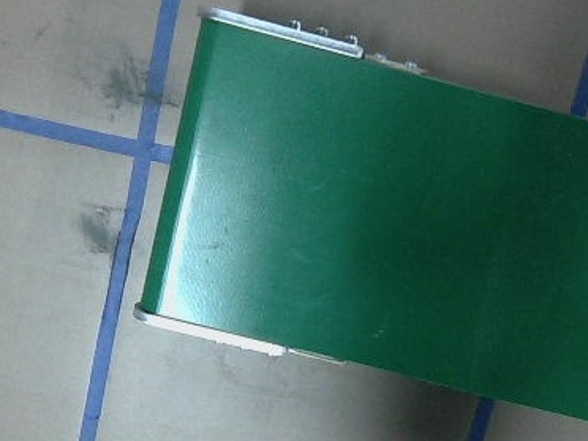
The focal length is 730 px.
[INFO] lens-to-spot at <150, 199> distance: 446 mm.
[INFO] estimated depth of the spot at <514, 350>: 376 mm.
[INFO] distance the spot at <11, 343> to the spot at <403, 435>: 255 mm.
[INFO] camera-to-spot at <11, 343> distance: 461 mm.
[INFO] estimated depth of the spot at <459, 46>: 427 mm.
